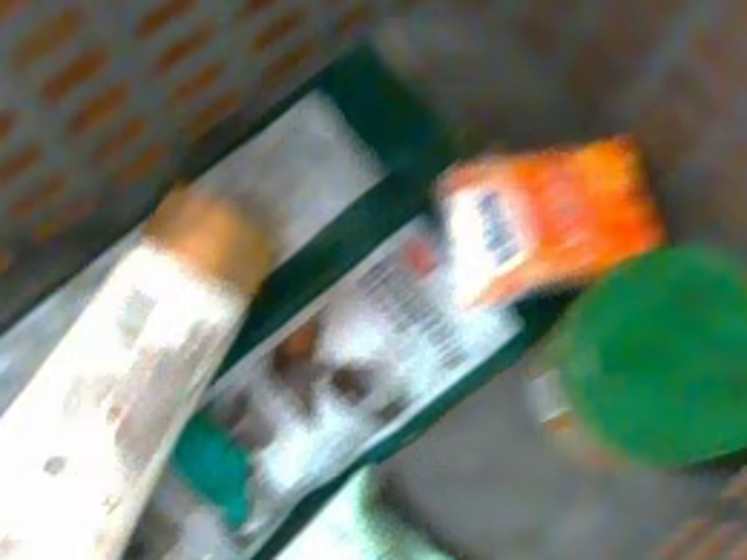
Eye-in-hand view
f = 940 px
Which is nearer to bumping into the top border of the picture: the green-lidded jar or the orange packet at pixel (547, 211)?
The orange packet.
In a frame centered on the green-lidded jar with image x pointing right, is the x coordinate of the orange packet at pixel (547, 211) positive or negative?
Negative.
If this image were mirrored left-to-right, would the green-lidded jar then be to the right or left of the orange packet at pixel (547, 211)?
Left.
